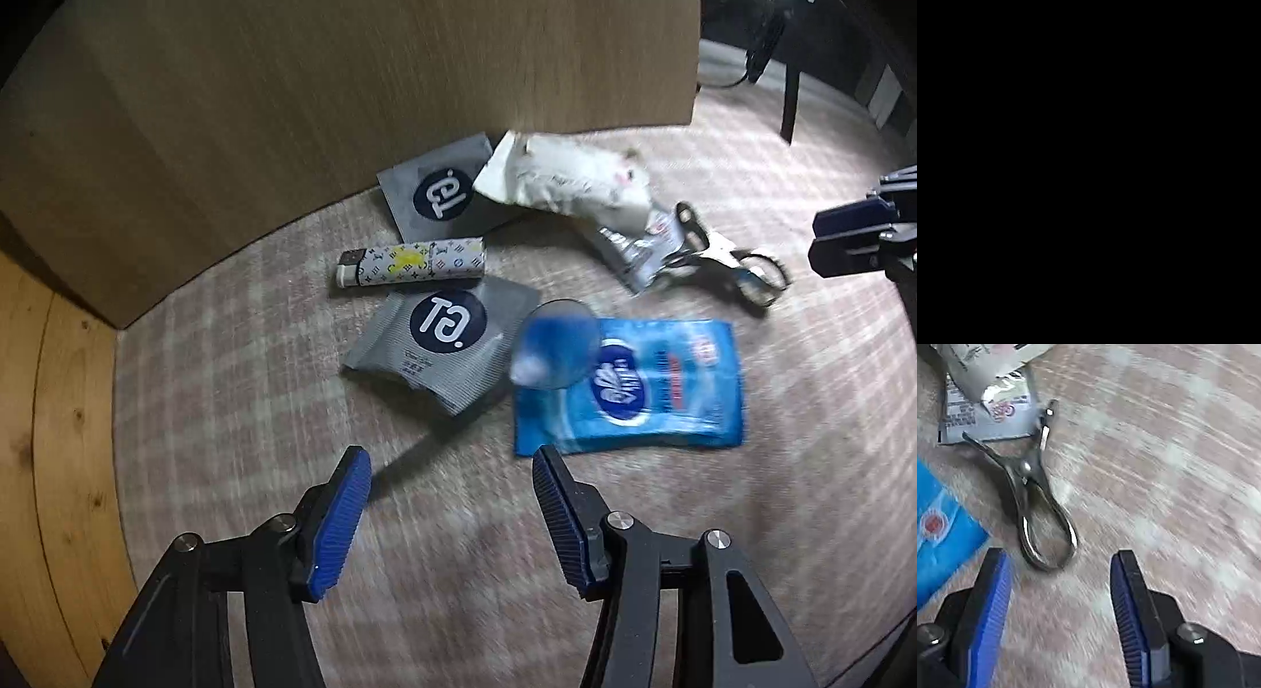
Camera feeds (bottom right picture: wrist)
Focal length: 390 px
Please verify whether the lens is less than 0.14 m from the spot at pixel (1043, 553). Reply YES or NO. NO.
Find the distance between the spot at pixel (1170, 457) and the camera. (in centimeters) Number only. 19.3
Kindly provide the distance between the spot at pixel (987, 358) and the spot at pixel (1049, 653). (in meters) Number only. 0.157
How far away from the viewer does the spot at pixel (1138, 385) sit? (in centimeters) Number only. 19.8
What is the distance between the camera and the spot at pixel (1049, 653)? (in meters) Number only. 0.188
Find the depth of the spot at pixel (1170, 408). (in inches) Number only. 7.7
